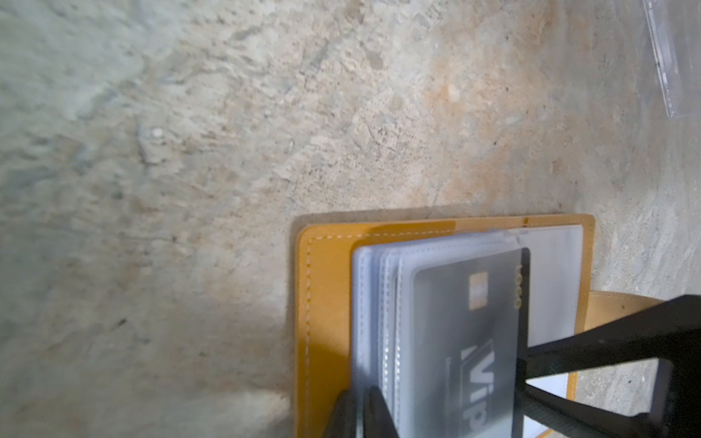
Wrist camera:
- What's the range from the camera to pixel (98, 287)? I need it in cm. Roughly is fine.
= 6
- which one closer to camera, pixel (261, 413) or pixel (626, 154)?
= pixel (261, 413)
- Is it the case that pixel (693, 284) lies farther from the camera than pixel (289, 423)?
= Yes
- Which has the larger depth value, pixel (105, 181) or the card holder seen at (327, 313)?
= card holder seen at (327, 313)
- Along the viewing direction, how far away is pixel (256, 184)? I need it in cm. Roughly is fine.
= 8
- Q: distance between the card holder seen at (327, 313) and pixel (261, 413)? I need it in cm. Roughly is fine.
= 3
